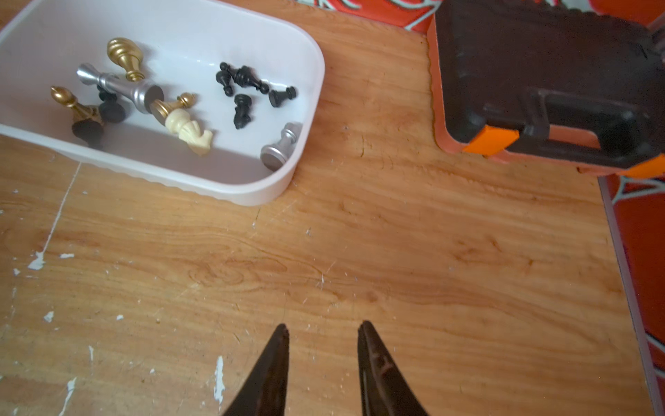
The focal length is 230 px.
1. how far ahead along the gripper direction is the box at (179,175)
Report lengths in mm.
Around 87 mm to go.
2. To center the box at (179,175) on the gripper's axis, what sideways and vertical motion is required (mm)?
Go 101 mm to the left and 32 mm up.
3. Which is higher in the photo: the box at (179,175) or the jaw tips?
In the photo, the box at (179,175) appears higher than the jaw tips.
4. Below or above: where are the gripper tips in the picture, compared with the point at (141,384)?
In the picture, the gripper tips are above the point at (141,384).
